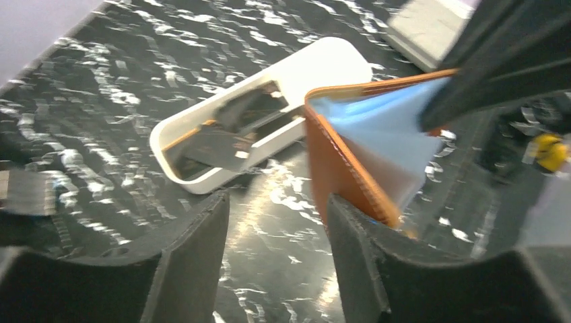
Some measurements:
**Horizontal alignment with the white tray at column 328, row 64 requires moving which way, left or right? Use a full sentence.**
Aligning the TCP with the white tray at column 328, row 64 requires a shift to the right.

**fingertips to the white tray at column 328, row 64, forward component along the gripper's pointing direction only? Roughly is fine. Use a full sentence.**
Counting only the direction the gripper points, the white tray at column 328, row 64 is ahead of the jaw tips by 34 cm.

